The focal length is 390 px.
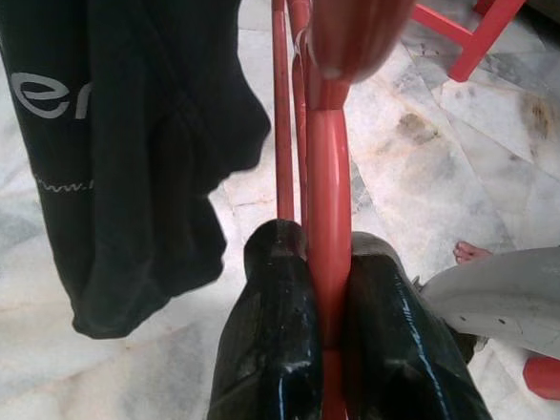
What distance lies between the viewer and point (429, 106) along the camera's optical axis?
1.033 meters

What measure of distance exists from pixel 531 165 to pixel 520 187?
9.2cm

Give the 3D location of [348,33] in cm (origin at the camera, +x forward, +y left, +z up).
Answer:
(6.6, -1.2, 3.0)

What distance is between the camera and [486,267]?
0.353m

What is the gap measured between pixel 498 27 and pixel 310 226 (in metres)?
1.102

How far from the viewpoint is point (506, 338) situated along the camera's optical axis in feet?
1.118

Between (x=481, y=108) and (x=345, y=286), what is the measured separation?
3.878 ft

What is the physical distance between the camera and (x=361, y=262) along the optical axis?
7.4 cm

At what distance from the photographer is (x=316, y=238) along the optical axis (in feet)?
0.241

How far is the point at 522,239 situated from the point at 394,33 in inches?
41.38

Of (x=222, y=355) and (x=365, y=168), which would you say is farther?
(x=365, y=168)

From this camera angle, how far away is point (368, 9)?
63 millimetres

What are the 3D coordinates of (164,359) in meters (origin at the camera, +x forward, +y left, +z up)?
(0.693, 0.206, -0.266)

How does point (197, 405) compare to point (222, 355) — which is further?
point (197, 405)

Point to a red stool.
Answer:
(487, 10)

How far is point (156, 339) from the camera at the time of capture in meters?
0.701

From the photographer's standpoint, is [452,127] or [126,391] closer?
[126,391]

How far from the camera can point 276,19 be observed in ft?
0.708

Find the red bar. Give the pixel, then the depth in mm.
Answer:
(329, 259), 73 mm
